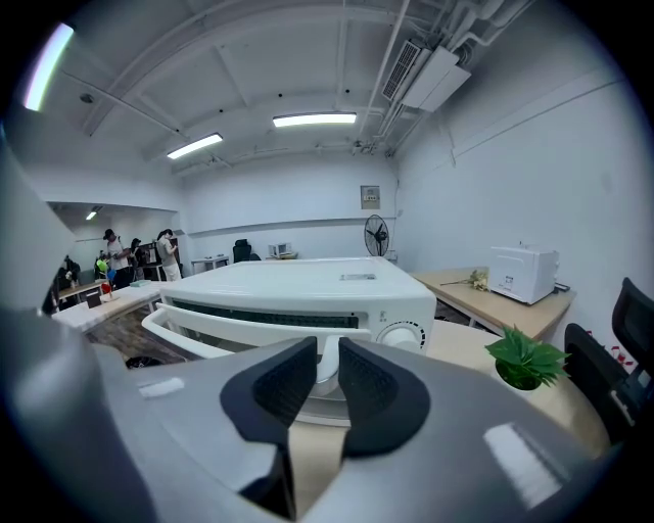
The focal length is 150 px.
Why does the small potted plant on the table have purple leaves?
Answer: The potted plant's leaves are actually green, not purple.
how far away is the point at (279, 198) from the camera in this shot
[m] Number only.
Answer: 3.50
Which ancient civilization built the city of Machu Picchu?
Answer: The Inca
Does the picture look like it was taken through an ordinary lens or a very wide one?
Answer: It looks like a very wide fisheye lens, with curved lines and dark corners.
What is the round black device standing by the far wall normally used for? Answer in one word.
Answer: Cooling
